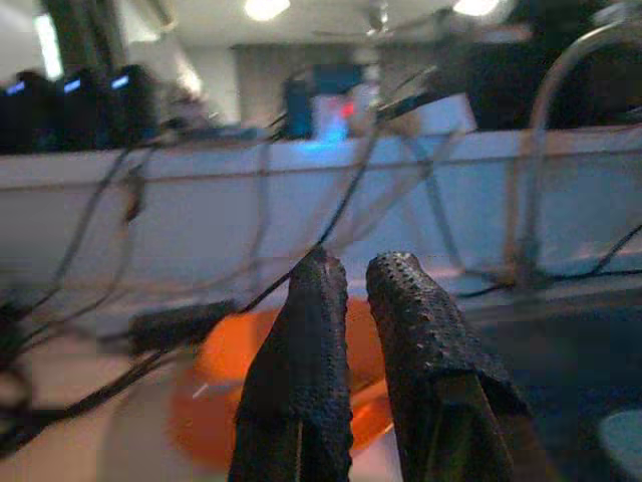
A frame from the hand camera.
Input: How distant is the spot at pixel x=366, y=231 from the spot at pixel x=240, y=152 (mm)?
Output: 197 millimeters
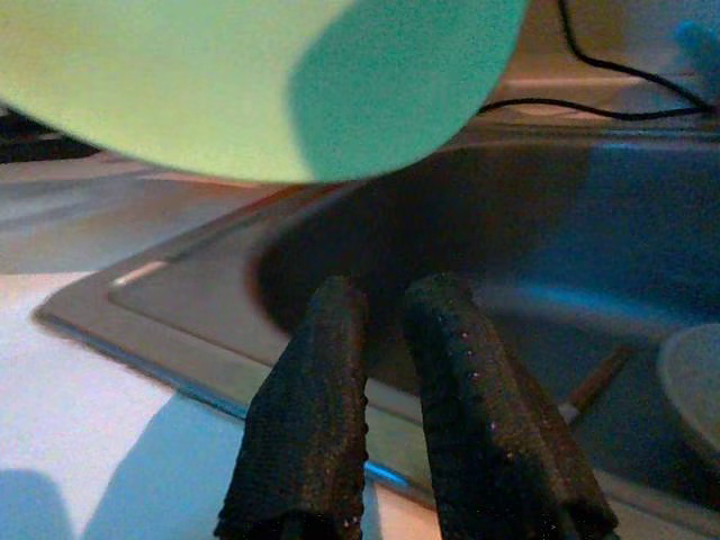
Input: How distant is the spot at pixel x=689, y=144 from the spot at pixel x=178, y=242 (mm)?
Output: 386 millimeters
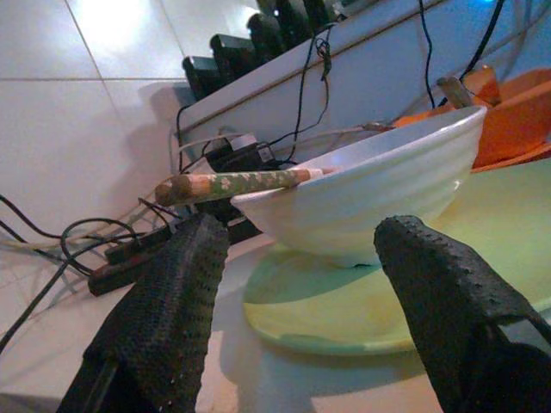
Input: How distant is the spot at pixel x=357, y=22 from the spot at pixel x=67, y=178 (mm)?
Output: 524 millimeters
